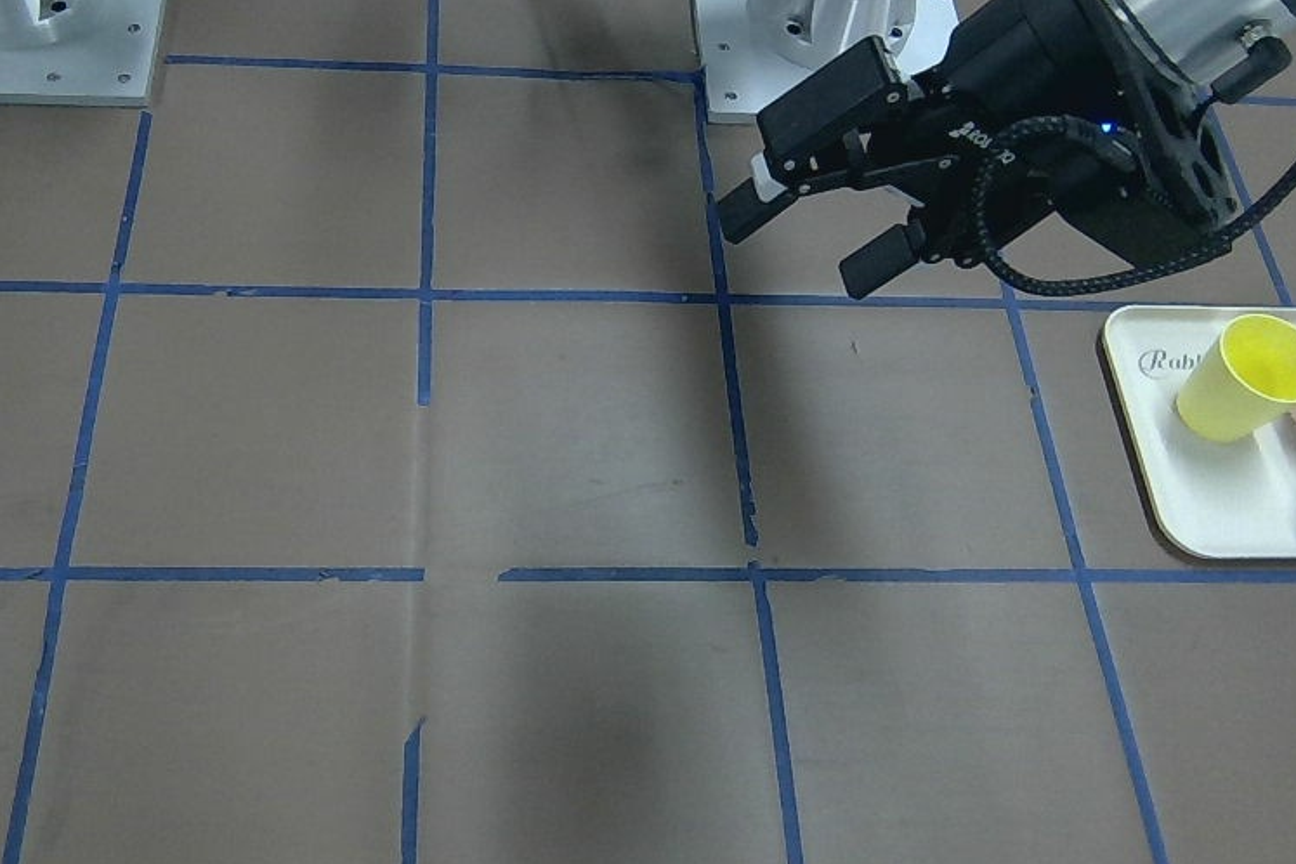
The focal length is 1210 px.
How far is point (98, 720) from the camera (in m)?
0.79
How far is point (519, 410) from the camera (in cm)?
92.1
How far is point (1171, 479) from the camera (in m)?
0.91
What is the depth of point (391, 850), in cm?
76.1
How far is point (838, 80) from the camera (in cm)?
47.8
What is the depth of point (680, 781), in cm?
78.9
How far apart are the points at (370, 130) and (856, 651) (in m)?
0.58
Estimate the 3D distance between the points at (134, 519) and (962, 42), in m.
0.64
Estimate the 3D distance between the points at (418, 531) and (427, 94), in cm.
42.2
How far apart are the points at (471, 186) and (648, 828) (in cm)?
53.5
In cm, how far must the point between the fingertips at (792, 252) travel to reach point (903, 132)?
9.2
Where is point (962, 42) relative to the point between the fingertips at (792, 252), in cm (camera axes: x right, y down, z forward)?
4.5, -7.1, -9.4
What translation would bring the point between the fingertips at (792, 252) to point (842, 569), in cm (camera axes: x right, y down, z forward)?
10.4, 19.3, 29.9
